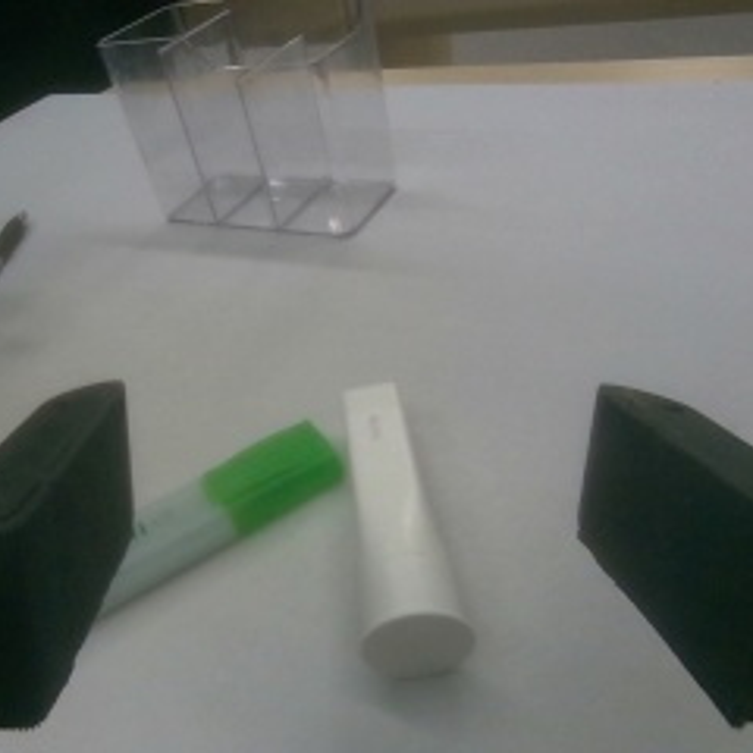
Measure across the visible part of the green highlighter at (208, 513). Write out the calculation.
Actual size: about 2.2 cm
Edges: (191, 483), (225, 543)
Apparent size = sqrt((225 - 191)^2 + (543 - 483)^2) = 69 px
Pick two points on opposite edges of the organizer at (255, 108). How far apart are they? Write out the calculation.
Actual size: about 13.5 cm
Edges: (127, 117), (384, 117)
Apparent size = 384 - 127 = 257 px
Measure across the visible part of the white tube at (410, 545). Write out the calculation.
Actual size: about 8.0 cm
Edges: (401, 401), (419, 677)
Apparent size = sqrt((419 - 401)^2 + (677 - 401)^2) = 277 px
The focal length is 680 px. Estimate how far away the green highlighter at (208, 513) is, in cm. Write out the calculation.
Depth = focal length * actual size / apparent size = 680 * 2.2 / 69 = 21.7 cm
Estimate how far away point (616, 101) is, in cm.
39.2
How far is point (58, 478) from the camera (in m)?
0.071
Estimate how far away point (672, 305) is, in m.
0.250
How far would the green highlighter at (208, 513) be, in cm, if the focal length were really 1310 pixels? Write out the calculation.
Depth = focal length * actual size / apparent size = 1310 * 2.2 / 69 = 41.8 cm
